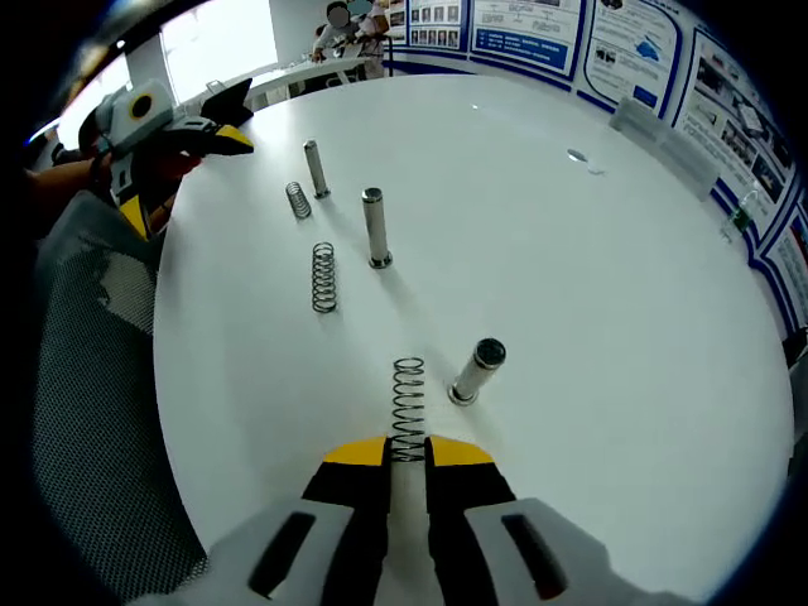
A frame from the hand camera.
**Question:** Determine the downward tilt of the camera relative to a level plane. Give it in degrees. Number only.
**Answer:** 58

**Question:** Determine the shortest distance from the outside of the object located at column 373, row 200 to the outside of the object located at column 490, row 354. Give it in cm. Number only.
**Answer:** 9.2

